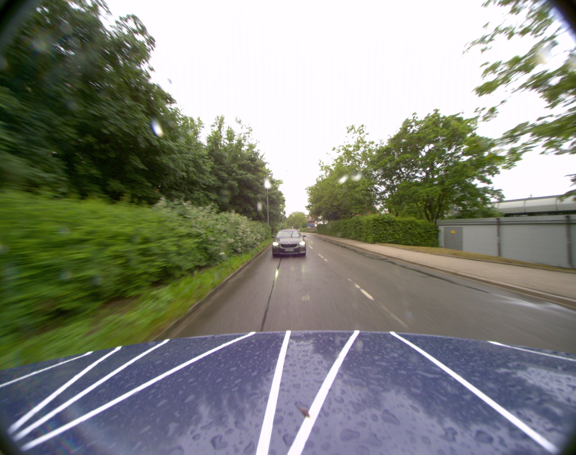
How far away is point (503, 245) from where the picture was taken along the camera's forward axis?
13.6m

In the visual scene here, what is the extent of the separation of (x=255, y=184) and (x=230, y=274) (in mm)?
14190

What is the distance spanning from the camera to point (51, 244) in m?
3.07

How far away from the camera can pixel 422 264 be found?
8.68 m

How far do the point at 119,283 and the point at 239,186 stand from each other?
56.7 ft

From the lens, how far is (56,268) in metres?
2.76

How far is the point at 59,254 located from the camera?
9.48 feet

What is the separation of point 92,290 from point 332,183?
2475 centimetres

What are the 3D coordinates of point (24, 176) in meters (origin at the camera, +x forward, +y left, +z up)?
(4.79, 6.27, 1.26)

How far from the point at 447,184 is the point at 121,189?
73.3ft

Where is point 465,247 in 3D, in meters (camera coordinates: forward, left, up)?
(16.06, -13.99, -1.39)

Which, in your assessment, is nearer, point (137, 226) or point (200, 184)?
point (137, 226)

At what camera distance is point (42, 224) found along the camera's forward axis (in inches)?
129

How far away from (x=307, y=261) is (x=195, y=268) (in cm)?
561

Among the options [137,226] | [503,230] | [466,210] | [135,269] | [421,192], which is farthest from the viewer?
[466,210]

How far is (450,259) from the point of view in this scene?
30.9 feet

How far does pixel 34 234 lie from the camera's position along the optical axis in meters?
2.94

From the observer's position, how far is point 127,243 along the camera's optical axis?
12.4 ft

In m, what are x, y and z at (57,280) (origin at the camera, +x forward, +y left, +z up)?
(2.68, 3.07, -0.67)

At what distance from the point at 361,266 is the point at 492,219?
16349 millimetres

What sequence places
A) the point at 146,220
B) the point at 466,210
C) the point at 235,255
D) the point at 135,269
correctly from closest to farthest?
1. the point at 135,269
2. the point at 146,220
3. the point at 235,255
4. the point at 466,210

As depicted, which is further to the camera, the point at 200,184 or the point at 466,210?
the point at 466,210

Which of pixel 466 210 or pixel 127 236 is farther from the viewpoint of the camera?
pixel 466 210
